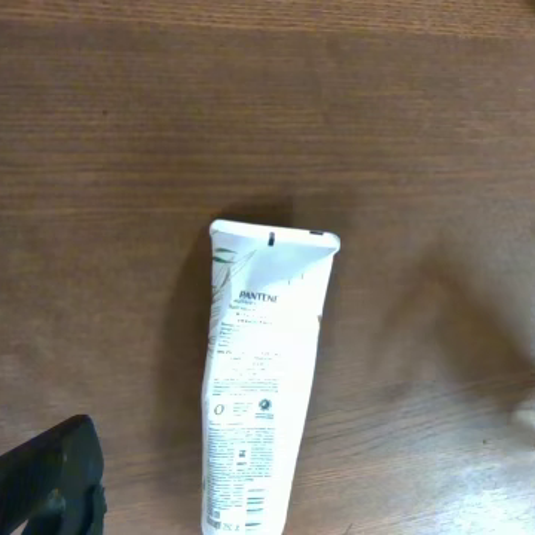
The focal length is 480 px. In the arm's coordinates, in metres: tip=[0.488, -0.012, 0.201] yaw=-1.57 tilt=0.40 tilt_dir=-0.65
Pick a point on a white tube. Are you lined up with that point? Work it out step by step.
White tube: pixel (272, 260)
Where the gripper would land: (258, 286)
Offset right in the image ≈ 0.008 m
Offset up in the image ≈ 0.014 m
Image right, in the arm's axes = (cos(yaw), sin(yaw)) = (cos(-1.57), sin(-1.57)) = (0.001, -1.000)
Image up, in the arm's axes = (-sin(yaw), cos(yaw)) = (1.000, 0.001)
Move = offset right × image right + offset up × image up = 0.008 × (0.001, -1.000) + 0.014 × (1.000, 0.001) = (0.014, -0.008) m
Goal = tip + move = (0.488, -0.012) + (0.014, -0.008) = (0.502, -0.020) m
Length of the move = √(0.014² + (-0.008)²) = 0.016 m
Lined up (within 0.02 m)? 0.016 < 0.02, so yes
